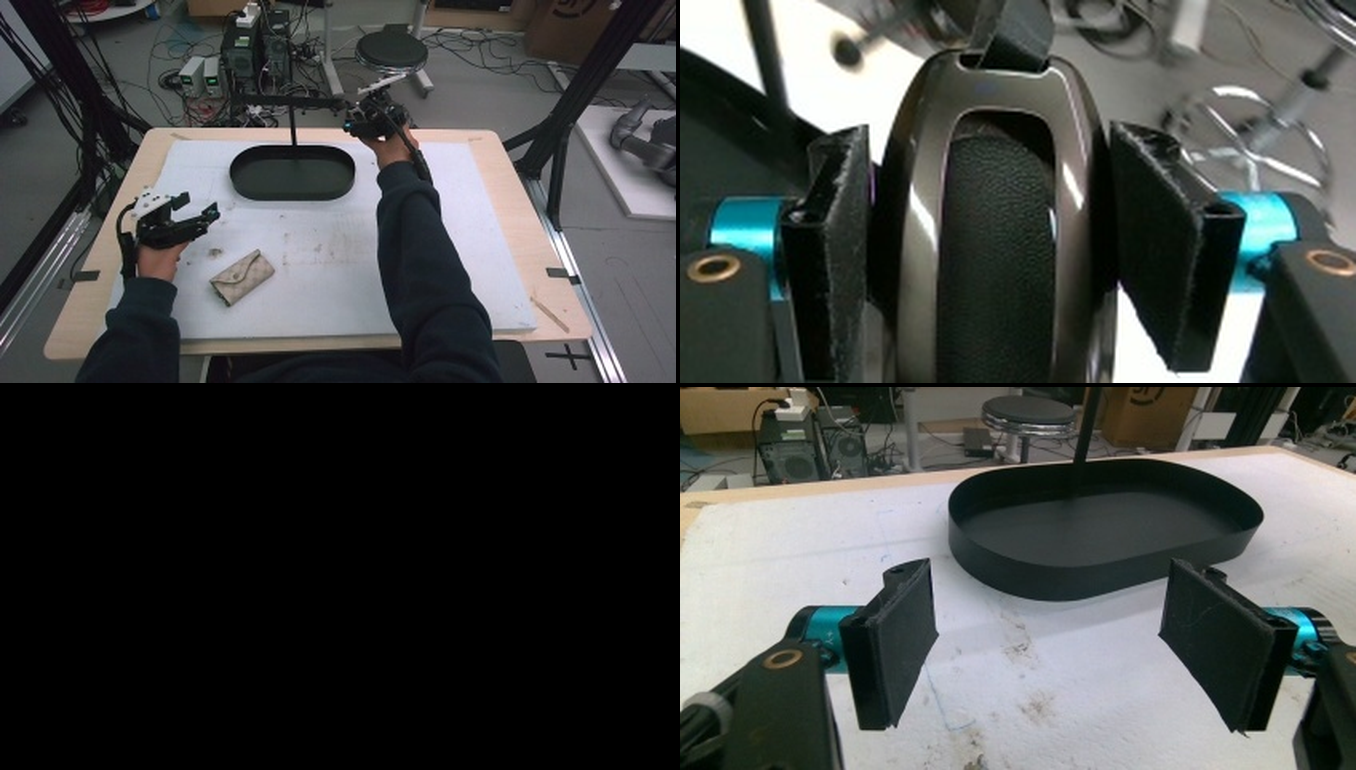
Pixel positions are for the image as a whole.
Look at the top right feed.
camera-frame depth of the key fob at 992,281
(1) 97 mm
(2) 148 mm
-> 1
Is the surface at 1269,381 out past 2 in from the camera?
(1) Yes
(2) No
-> 1
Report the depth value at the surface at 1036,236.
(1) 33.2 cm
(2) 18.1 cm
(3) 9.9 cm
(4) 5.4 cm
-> 3
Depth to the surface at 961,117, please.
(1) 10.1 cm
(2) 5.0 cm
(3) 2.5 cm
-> 1
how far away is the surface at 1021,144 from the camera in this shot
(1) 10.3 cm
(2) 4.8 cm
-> 1
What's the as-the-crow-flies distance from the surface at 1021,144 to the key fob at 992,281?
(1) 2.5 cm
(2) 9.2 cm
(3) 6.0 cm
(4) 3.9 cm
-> 1
